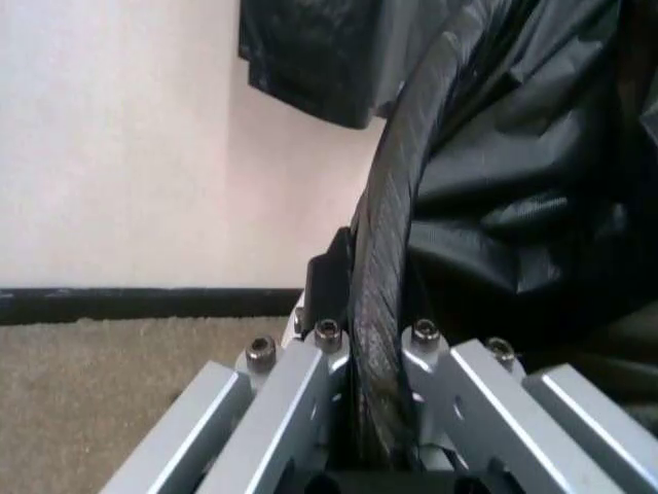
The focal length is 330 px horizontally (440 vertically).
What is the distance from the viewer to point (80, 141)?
372mm

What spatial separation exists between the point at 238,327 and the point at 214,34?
1.205ft

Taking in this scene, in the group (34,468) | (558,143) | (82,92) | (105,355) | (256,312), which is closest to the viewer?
(558,143)

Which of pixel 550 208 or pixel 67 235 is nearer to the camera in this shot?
pixel 550 208

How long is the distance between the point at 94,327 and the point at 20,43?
311 mm

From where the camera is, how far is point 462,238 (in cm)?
15.2

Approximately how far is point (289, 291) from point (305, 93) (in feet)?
1.162

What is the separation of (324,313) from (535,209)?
0.113 meters

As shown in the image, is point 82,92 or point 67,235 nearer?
point 82,92

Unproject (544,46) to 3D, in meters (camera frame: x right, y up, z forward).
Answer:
(0.084, 0.058, 0.128)

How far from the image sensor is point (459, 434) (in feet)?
0.252

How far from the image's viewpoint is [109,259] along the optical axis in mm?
467

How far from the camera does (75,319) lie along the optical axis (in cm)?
49.5

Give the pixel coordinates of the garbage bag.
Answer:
[396,227]

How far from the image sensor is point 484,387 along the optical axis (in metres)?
0.066

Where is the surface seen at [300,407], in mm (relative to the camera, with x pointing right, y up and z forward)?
(-6, -25, 70)

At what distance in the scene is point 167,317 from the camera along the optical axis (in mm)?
552

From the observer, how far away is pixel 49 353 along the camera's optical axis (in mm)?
465
